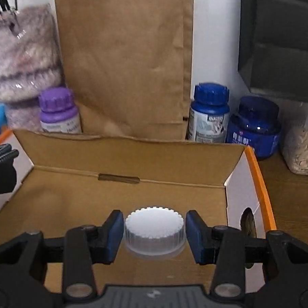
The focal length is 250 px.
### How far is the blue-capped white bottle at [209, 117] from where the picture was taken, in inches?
It's about 14.6 inches away.

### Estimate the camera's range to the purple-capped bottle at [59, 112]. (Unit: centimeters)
35.3 centimeters or so.

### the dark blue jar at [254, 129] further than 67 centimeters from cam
nope

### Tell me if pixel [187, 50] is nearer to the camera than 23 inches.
yep

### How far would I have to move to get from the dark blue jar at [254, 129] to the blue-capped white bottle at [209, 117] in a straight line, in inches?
roughly 2.9 inches

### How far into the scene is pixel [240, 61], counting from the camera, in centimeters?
Its depth is about 36.1 centimeters.

